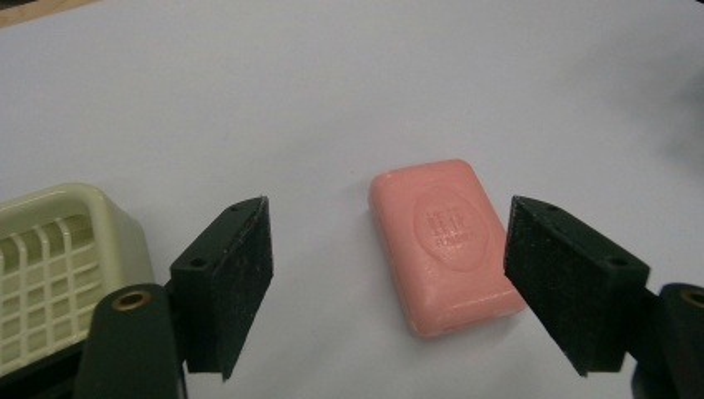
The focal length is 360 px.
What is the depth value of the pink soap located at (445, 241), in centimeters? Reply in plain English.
The camera is separated from the pink soap located at (445, 241) by 15.4 centimeters.
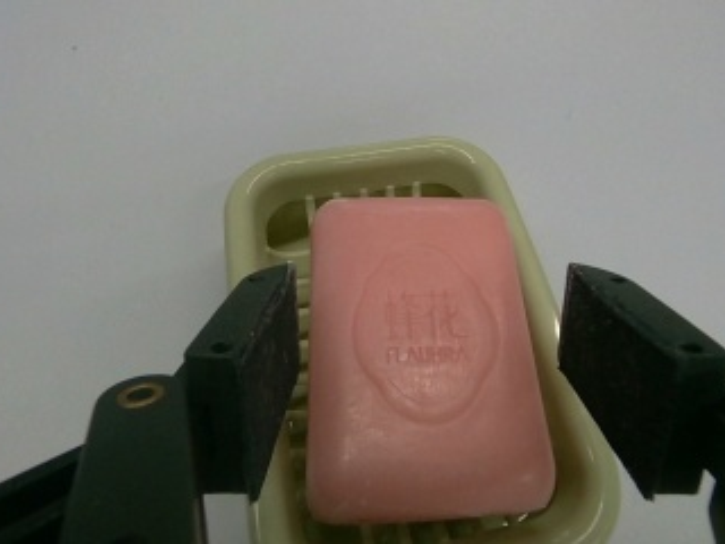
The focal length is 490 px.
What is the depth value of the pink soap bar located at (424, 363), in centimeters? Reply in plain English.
The camera is separated from the pink soap bar located at (424, 363) by 10.5 centimeters.
